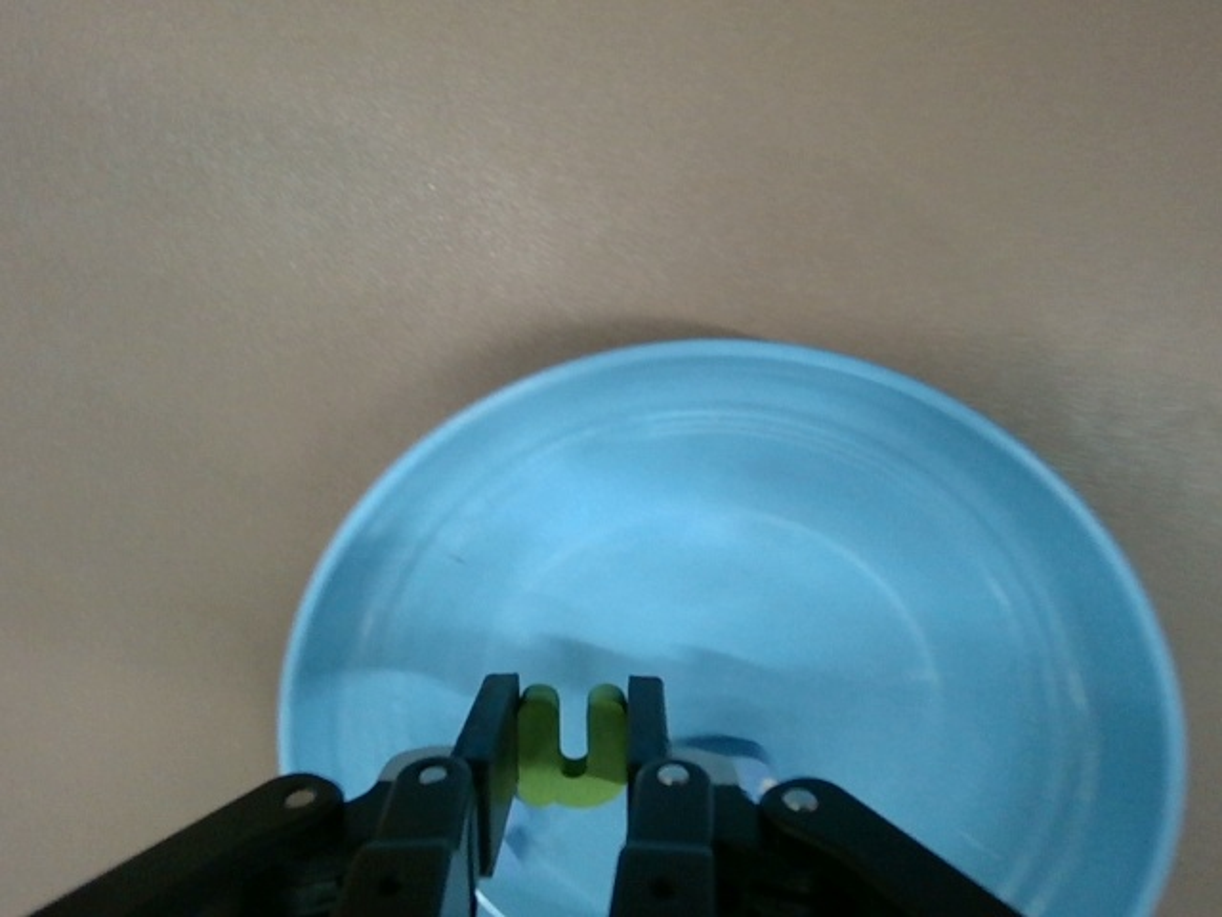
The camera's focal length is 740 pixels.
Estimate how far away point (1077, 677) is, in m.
0.17
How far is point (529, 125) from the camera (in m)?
0.17
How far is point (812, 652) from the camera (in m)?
0.18
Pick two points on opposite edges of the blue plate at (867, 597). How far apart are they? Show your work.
Real size ≈ 17.7 cm
Edges: (340, 529), (1173, 676)
Size in pixels = √((1173 − 340)² + (676 − 529)²) = 846 px
